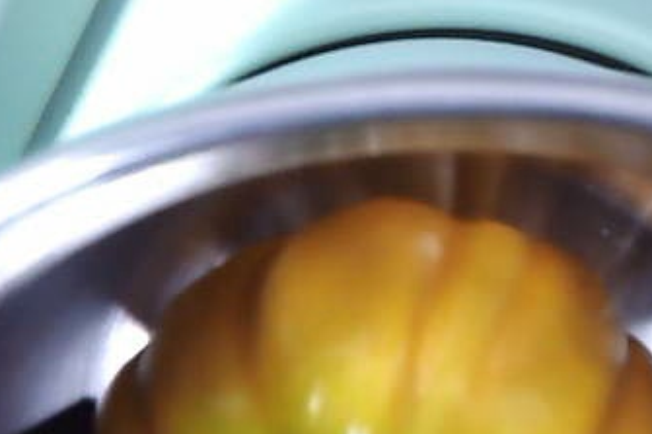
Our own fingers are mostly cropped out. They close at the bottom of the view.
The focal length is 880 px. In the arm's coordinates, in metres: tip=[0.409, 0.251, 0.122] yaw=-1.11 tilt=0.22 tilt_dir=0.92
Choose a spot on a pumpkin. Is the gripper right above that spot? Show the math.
Pumpkin: pixel (401, 335)
Spot straight below the gripper: (404, 423)
Offset right in the picture ≈ 0.001 m
Offset up in the picture ≈ 0.021 m
Picture right, in the arm's axes = (cos(yaw), sin(yaw)) = (cos(-1.11), sin(-1.11)) = (0.445, -0.896)
Picture up, in the arm's axes = (-sin(yaw), cos(yaw)) = (0.896, 0.445)
Move = offset right × picture right + offset up × picture up = 0.001 × (0.445, -0.896) + 0.021 × (0.896, 0.445) = (0.019, 0.008) m
New position = tip + move = (0.409, 0.251) + (0.019, 0.008) = (0.428, 0.259) m
Length of the move = √(0.019² + 0.008²) = 0.021 m
Lined up (within 0.02 m)? 0.021 ≥ 0.02, so no
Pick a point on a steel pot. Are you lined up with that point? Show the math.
Steel pot: pixel (401, 108)
Spot straight below the gripper: (404, 423)
Offset right in the picture ≈ -0.003 m
Offset up in the picture ≈ 0.043 m
Picture right, in the arm's axes = (cos(yaw), sin(yaw)) = (cos(-1.11), sin(-1.11)) = (0.445, -0.896)
Picture up, in the arm's axes = (-sin(yaw), cos(yaw)) = (0.896, 0.445)
Move = offset right × picture right + offset up × picture up = -0.003 × (0.445, -0.896) + 0.043 × (0.896, 0.445) = (0.037, 0.022) m
New position = tip + move = (0.409, 0.251) + (0.037, 0.022) = (0.446, 0.273) m
Length of the move = √(0.037² + 0.022²) = 0.043 m
Lined up (within 0.02 m)? 0.043 ≥ 0.02, so no
